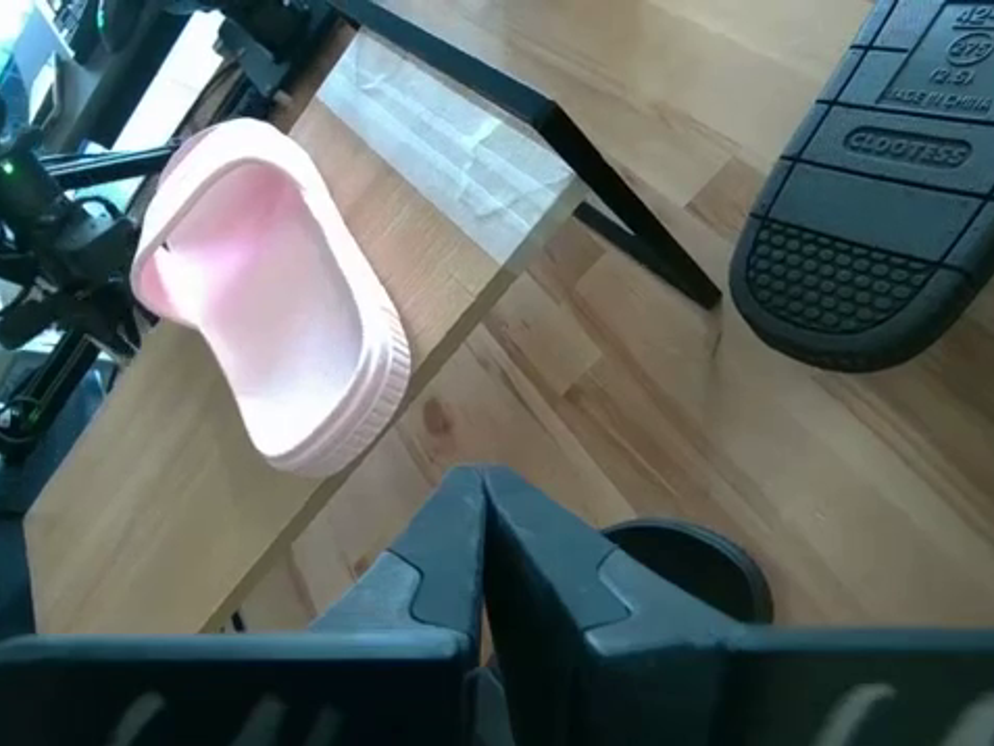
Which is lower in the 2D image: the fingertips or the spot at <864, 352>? In the 2D image, the fingertips appear lower than the spot at <864, 352>.
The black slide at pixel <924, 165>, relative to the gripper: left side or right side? Right.
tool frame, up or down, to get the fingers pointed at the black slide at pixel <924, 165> It's up in the gripper's frame.
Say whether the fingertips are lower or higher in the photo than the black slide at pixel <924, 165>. In the photo, the fingertips appear lower than the black slide at pixel <924, 165>.
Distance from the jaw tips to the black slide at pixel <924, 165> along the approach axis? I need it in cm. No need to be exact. About 16cm along the axis.
